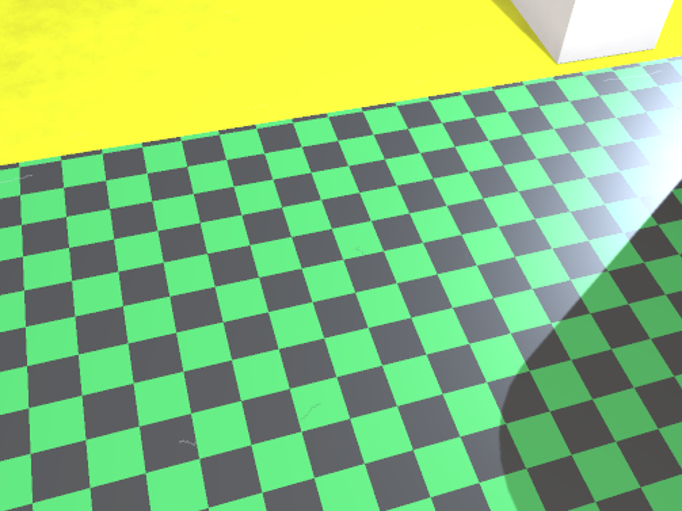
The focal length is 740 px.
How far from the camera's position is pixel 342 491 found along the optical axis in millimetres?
166

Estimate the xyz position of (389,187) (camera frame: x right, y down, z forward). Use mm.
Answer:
(15, -21, 227)

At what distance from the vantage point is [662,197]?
0.227 meters

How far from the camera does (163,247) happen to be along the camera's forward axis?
0.693ft

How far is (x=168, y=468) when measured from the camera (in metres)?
0.170

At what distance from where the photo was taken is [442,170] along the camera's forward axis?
0.763 ft

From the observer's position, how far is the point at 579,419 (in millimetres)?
178

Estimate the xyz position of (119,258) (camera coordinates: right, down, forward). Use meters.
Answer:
(-0.060, 0.001, 0.209)

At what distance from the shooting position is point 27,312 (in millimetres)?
197

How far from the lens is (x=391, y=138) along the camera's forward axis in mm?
241

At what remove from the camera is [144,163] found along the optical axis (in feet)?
0.762
